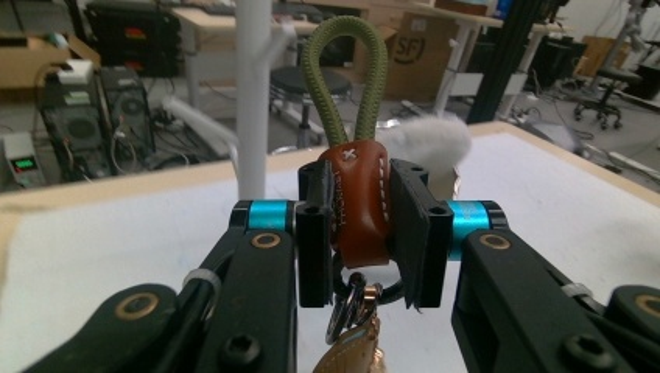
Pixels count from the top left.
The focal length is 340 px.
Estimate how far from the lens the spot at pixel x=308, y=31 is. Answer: 1.47 m
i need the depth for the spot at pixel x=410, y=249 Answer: 0.09 m
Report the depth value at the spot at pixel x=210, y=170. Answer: 0.43 m
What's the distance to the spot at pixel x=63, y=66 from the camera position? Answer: 1.35 m
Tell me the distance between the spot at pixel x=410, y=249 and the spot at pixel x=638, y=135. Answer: 3.86 m
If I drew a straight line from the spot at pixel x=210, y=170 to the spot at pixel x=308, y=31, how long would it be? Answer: 1.22 m
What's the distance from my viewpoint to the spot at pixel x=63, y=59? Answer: 1.79 m
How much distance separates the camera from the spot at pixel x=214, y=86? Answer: 2.39 m
